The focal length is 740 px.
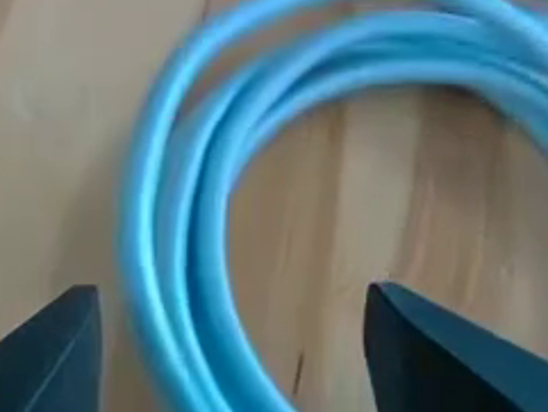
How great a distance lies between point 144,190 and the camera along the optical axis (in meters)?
0.140

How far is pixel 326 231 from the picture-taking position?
0.564ft

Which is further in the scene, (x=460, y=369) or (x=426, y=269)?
(x=426, y=269)

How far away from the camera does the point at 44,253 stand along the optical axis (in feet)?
0.492

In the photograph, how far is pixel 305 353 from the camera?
0.157 metres

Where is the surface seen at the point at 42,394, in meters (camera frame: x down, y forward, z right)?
(0.018, 0.069, -0.022)

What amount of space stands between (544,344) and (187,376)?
89 millimetres

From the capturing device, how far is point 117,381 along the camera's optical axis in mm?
143

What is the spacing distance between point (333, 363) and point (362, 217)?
36 mm

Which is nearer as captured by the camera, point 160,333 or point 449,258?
point 160,333

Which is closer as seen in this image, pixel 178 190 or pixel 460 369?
pixel 460 369

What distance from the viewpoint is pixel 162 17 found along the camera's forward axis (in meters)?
0.187

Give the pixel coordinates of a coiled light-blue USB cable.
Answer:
[412, 226]

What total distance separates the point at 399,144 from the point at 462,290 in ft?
0.128

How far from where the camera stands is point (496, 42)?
19.6 cm

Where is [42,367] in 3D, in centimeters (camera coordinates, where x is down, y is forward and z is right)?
(1.7, 7.5, -2.4)

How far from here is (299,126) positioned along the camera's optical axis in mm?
183
